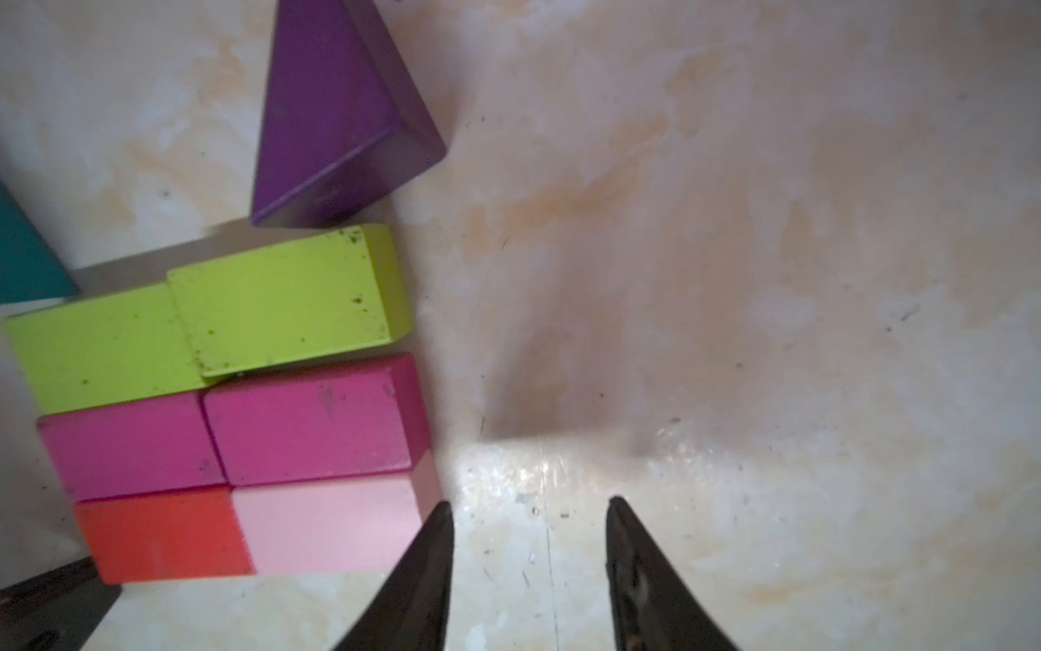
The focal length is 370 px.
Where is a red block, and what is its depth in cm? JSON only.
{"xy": [157, 536], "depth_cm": 11.8}
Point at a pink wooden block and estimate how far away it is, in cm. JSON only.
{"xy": [334, 525], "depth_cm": 11.0}
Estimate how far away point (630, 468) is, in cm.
11.2
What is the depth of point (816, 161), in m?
0.09
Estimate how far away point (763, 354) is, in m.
0.10
